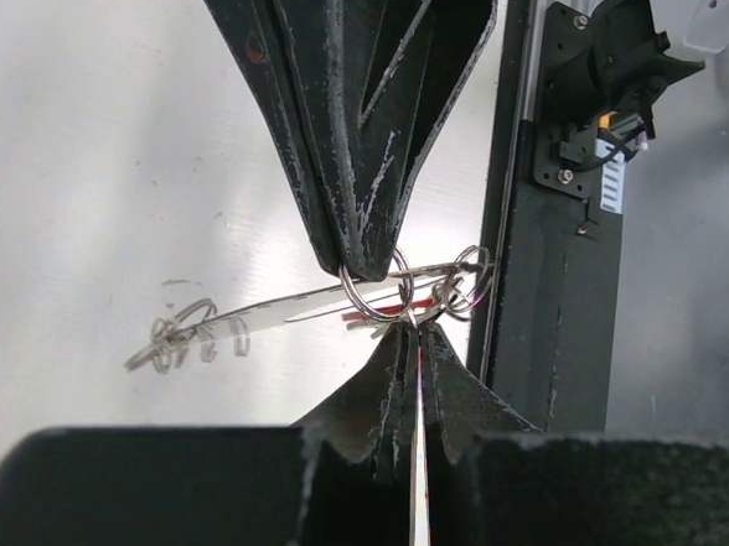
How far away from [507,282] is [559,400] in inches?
4.59

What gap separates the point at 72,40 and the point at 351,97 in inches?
13.92

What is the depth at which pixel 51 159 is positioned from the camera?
14.69 inches

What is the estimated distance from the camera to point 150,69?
1.310ft

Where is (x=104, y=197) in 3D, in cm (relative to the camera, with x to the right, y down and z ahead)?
(-17.3, -5.1, 38.0)

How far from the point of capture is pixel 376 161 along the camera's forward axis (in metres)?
0.127

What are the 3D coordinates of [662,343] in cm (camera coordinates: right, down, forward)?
(30.4, 7.2, 51.8)

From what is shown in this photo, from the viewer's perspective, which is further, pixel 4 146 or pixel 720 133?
pixel 720 133

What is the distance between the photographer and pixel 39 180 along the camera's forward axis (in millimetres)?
370

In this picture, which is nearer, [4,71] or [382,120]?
[382,120]

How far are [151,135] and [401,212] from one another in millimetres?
311

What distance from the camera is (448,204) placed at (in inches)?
18.08

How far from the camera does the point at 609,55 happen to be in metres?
0.413

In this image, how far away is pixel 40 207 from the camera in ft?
1.207

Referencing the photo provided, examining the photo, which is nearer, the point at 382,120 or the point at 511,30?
the point at 382,120

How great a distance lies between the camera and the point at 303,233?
0.417 metres

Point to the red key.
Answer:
(422, 305)

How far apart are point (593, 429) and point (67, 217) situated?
0.454 m
